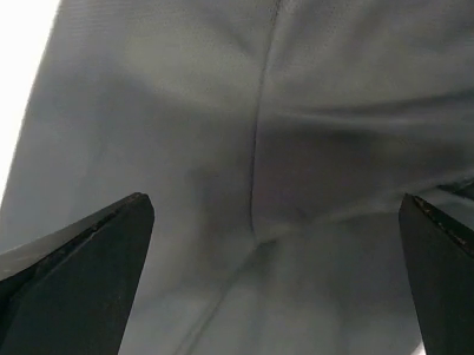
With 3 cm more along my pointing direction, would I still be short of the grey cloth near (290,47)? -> Yes.
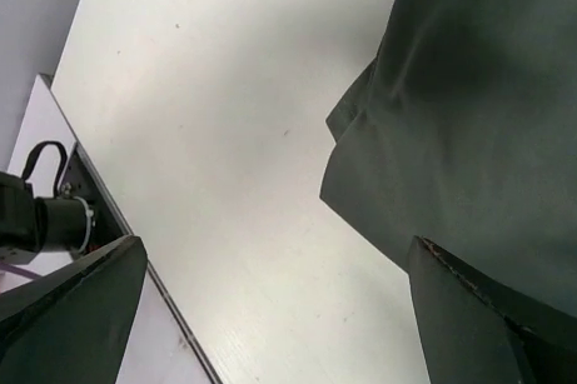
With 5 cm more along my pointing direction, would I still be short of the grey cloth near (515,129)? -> Yes.
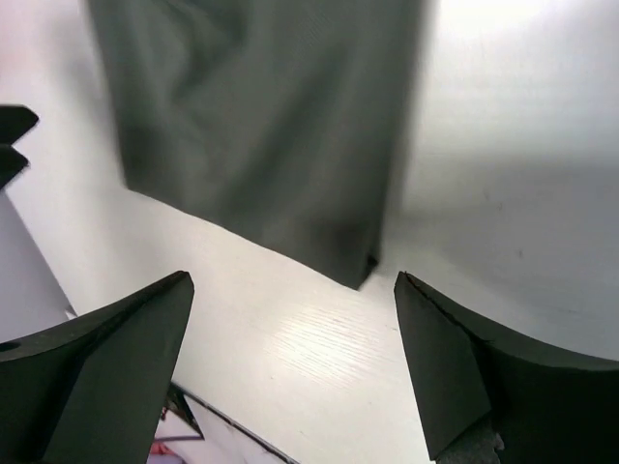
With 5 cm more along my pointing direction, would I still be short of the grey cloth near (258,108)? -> Yes.
